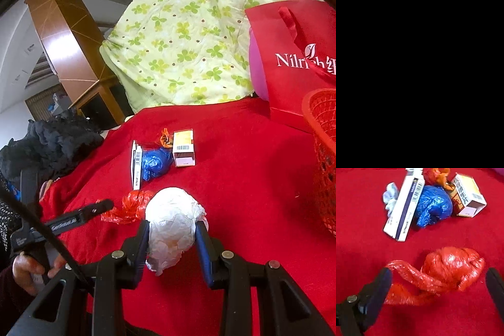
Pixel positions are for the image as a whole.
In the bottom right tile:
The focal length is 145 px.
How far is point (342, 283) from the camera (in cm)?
15.4
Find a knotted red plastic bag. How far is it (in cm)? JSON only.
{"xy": [445, 272], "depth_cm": 15.8}
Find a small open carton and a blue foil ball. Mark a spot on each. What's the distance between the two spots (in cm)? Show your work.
Small open carton: pixel (468, 196), depth ≈ 24.7 cm
Blue foil ball: pixel (433, 206), depth ≈ 22.5 cm
Offset across the image ≈ 6.6 cm
Depth offset = 24.7 - 22.5 = 2.2 cm
Distance = √(offset across the image² + depth offset²) = √(6.6² + 2.2²) = 7.0 cm
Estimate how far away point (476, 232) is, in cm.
26.9
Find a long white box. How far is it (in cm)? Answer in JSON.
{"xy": [404, 204], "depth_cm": 21.2}
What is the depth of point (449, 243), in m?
0.239
